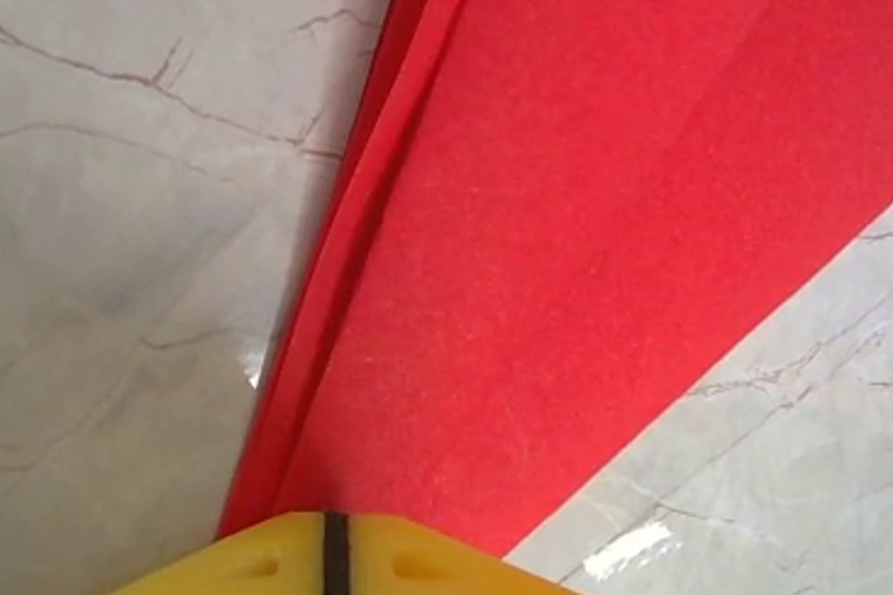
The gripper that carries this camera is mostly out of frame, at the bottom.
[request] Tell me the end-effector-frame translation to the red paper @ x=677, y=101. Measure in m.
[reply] right by 0.039 m, up by 0.036 m, forward by 0.035 m
